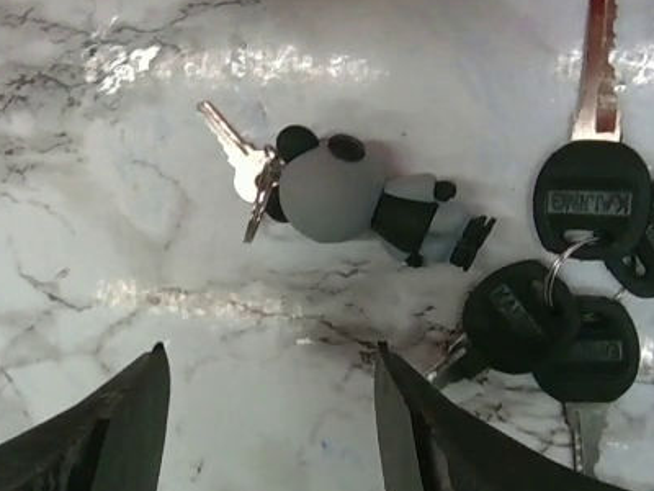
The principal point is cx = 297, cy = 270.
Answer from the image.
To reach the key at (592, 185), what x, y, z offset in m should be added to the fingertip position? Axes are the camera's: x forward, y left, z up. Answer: (0.002, -0.076, 0.040)
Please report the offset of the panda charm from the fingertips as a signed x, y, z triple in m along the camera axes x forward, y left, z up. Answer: (0.006, -0.015, 0.038)
